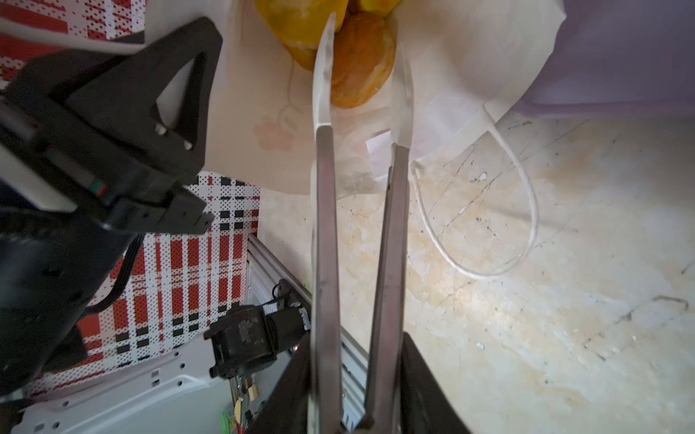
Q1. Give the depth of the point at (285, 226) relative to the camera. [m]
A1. 0.499 m

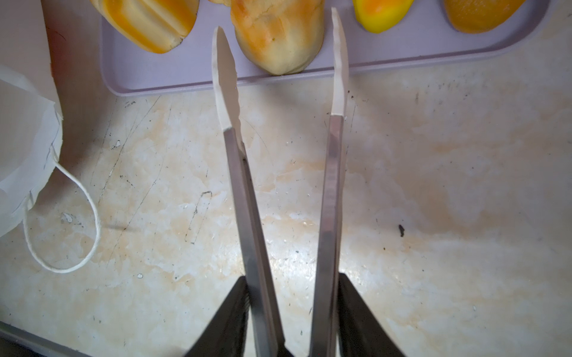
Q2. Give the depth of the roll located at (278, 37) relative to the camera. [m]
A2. 0.138 m

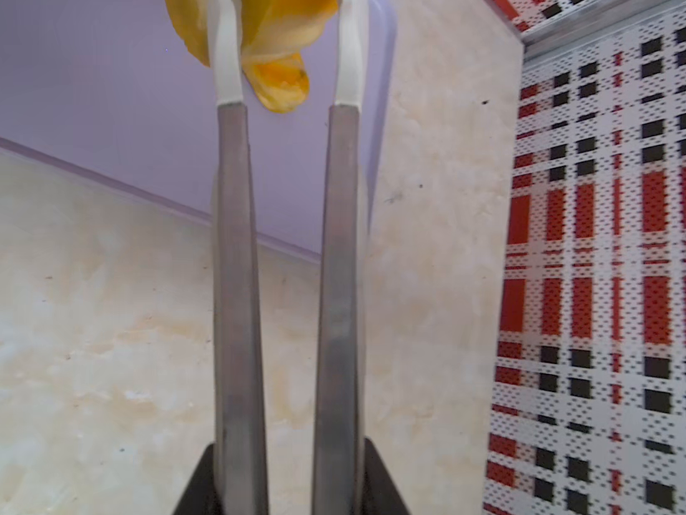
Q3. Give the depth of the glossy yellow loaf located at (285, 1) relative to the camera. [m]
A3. 0.110 m

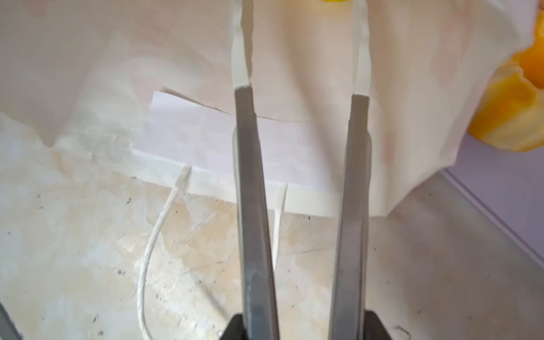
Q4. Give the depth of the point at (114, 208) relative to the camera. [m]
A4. 0.245 m

